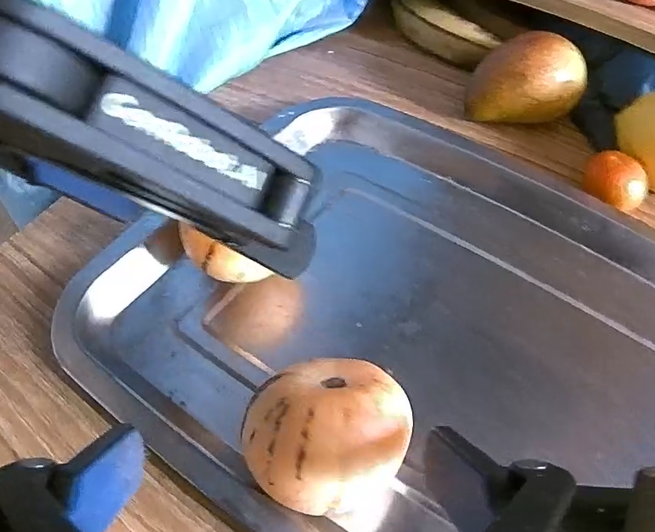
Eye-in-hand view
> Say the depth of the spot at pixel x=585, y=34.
The spot at pixel x=585, y=34 sits about 0.314 m away.
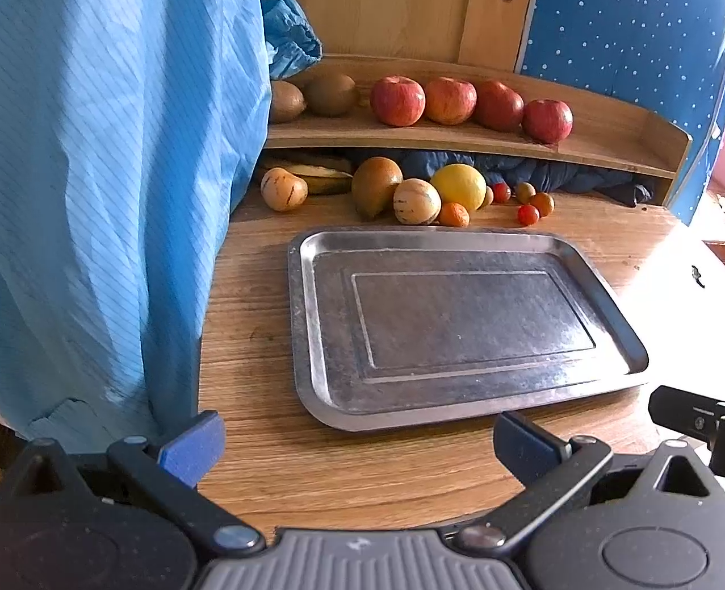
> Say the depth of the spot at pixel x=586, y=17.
The spot at pixel x=586, y=17 sits about 0.453 m away.
